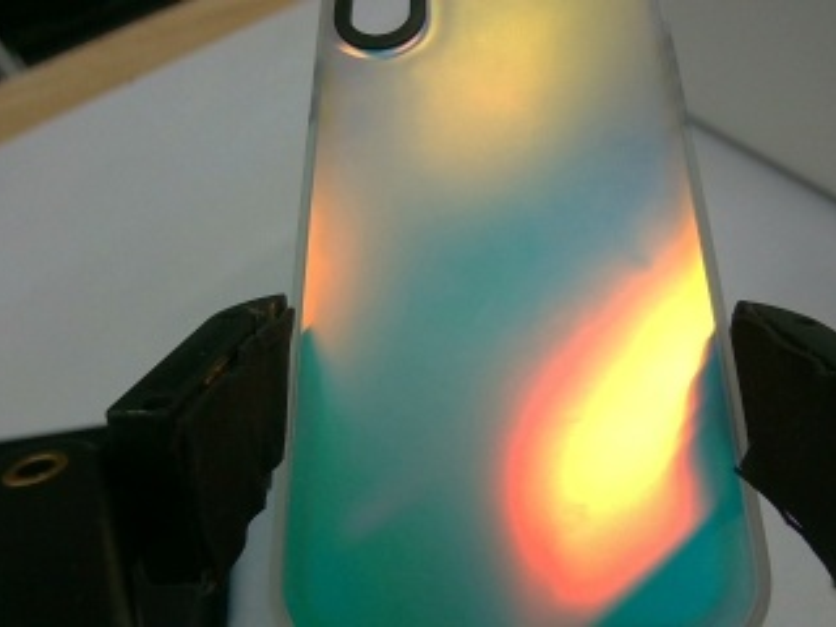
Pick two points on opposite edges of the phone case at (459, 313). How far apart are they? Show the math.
Physical size ~ 6.6 cm
Opposite edges: (304, 313), (711, 313)
Size in pixels = 711 - 304 = 407 px
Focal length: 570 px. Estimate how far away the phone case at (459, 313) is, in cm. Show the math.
Depth = focal length * physical size / size in pixels = 570 * 6.6 / 407 = 9.2 cm
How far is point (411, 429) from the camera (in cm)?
8.7
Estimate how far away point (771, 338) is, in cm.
8.0
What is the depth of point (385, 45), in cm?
11.2
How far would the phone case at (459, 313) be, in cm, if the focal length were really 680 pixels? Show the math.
Depth = focal length * physical size / size in pixels = 680 * 6.6 / 407 = 11.0 cm
